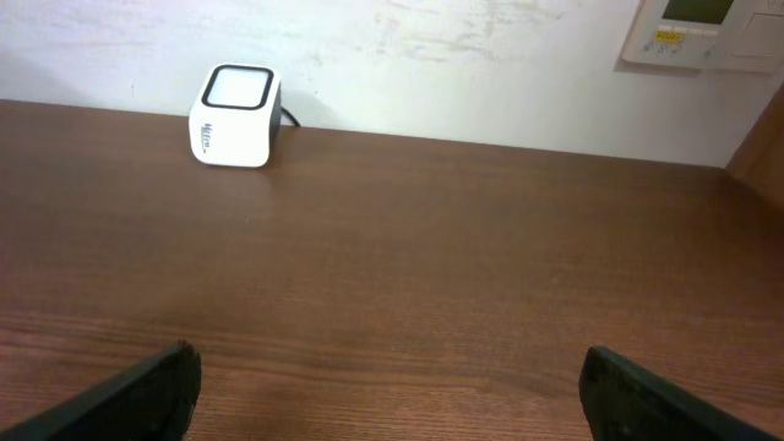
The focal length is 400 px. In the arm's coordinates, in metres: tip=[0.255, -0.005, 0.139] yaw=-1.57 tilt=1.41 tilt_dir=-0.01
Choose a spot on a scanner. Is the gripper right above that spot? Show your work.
Scanner: at (237, 116)
Where the gripper would land: below the image
Error right in the image ~ -0.168 m
Error up in the image ~ 0.381 m
Image right, in the arm's axes = (cos(yaw), sin(yaw)) = (cos(-1.57), sin(-1.57)) = (0.001, -1.000)
Image up, in the arm's axes = (-sin(yaw), cos(yaw)) = (1.000, 0.001)
Move = error right * image right + error up * image up = -0.168 * (0.001, -1.000) + 0.381 * (1.000, 0.001) = (0.381, 0.168) m
New position = tip + move = (0.255, -0.005) + (0.381, 0.168) = (0.636, 0.163) m
Length of the move = sqrt(0.381**2 + 0.168**2) = 0.416 m
Lined up (within 0.02 m)? 0.416 >= 0.02, so no
